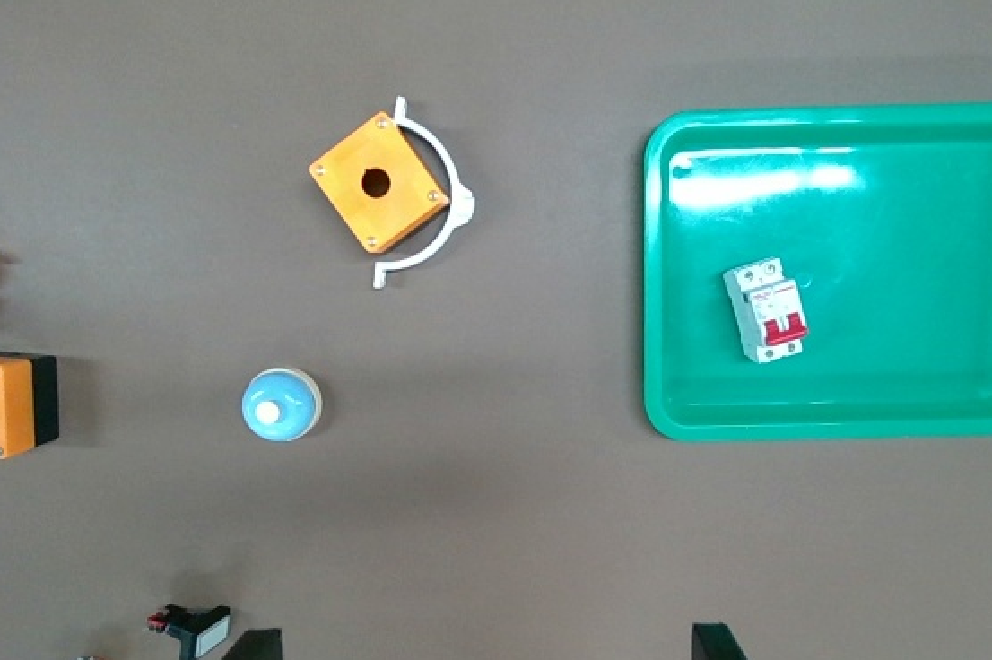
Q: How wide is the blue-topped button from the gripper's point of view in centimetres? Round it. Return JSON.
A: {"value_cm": 6}
